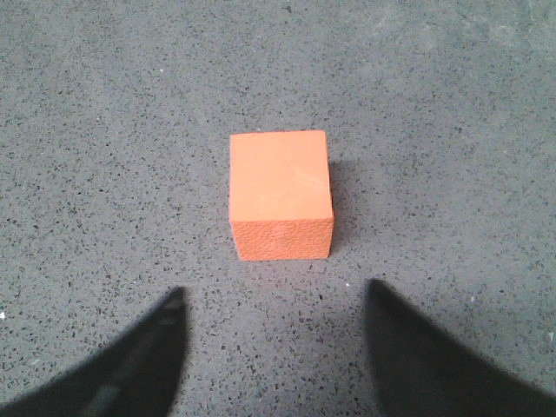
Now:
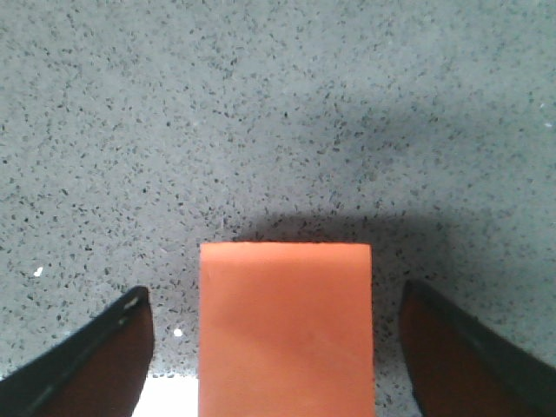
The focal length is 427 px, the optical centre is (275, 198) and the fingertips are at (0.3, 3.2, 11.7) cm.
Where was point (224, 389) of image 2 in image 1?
[244, 199]
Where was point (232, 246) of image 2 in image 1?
[247, 135]
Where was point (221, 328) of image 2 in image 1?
[242, 171]
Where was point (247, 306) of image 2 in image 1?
[256, 161]
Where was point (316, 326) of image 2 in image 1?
[296, 168]
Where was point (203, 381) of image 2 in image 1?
[232, 196]
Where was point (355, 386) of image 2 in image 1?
[319, 194]
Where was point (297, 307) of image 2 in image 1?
[285, 160]
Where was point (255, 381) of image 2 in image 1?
[262, 194]
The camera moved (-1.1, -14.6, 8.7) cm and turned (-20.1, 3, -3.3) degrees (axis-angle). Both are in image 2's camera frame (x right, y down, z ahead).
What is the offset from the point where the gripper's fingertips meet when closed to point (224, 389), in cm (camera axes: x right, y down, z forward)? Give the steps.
Match in image 1: (244, 199)
Lens distortion: small
With the camera's turn undone = (244, 199) rotated by (20.1, -3, 3.3) degrees = (223, 40)
Disparity in y = 40 - 389 = -349 px
Pixels from centre = 40 - 198 = -158 px
Depth = (focal length · move down - pixels from centre · move ahead) / disparity = (427 · (-14.6) - (-158) · 8.7) / (-349) = (-6234.2 - (-1374.6)) / (-349) = -4859.6 / (-349) = 13.9 cm
Right of the camera = (x - centre x) · depth / focal length = (224 - 275) · 13.9 / 427 = -1.7 cm
Down from the camera = (y - centre y) · depth / focal length = (389 - 198) · 13.9 / 427 = 6.2 cm
From the fingertips = (right, down, depth) - fingertips = (-1.7, 6.2, 13.9) - (0.3, 3.2, 11.7) = (-2.0, 3.0, 2.2) cm
Between the fingers? no
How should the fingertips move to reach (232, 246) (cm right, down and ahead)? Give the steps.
Match in image 1: (247, 135)
Lens distortion: small
With the camera's turn undone = (247, 135) rotated by (20.1, -3, 3.3) degrees = (228, -37)
Disparity in y = -37 - 246 = -283 px
Pixels from centre = -37 - 198 = -235 px
Depth = (focal length · move down - pixels from centre · move ahead) / disparity = (427 · (-14.6) - (-235) · 8.7) / (-283) = (-6234.2 - (-2044.5)) / (-283) = -4189.7 / (-283) = 14.8 cm
Right of the camera = (x - centre x) · depth / focal length = (232 - 275) · 14.8 / 427 = -1.5 cm
Down from the camera = (y - centre y) · depth / focal length = (246 - 198) · 14.8 / 427 = 1.7 cm
From the fingertips = (right, down, depth) - fingertips = (-1.5, 1.7, 14.8) - (0.3, 3.2, 11.7) = (-1.8, -1.5, 3.1) cm
Between the fingers? no
